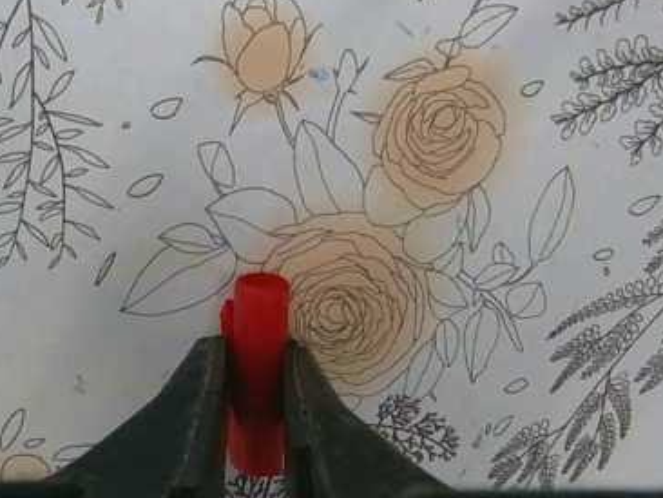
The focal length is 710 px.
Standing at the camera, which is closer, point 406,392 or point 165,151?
point 165,151

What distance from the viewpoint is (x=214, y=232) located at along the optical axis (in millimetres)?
141

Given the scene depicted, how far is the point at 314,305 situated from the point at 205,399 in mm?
47

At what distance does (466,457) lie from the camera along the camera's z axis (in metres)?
0.167

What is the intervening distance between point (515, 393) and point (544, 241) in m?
0.036

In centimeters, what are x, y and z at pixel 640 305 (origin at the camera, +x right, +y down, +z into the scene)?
(6.8, 1.3, 16.4)

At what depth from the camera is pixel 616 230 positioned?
0.517ft

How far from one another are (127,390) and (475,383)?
77 mm

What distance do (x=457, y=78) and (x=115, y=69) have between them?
0.065 metres

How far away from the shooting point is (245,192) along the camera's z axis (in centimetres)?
14.0

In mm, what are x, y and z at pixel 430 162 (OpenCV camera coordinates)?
(19, -17, 146)

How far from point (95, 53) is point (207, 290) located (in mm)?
51

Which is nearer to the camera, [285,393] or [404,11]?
[285,393]

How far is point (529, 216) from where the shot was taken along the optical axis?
153 mm

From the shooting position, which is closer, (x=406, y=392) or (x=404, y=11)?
(x=404, y=11)

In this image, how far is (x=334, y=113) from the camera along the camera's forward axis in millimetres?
139

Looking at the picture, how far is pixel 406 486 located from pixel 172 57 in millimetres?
90

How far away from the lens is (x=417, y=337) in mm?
156

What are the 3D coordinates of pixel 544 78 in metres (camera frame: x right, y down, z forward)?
(0.042, -0.033, 0.145)

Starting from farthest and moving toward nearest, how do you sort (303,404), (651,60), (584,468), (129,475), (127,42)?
1. (584,468)
2. (651,60)
3. (127,42)
4. (303,404)
5. (129,475)

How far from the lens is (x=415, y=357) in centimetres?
15.7

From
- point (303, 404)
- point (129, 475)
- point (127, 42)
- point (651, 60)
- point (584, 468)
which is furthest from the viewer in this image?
point (584, 468)

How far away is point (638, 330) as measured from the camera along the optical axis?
0.166 meters
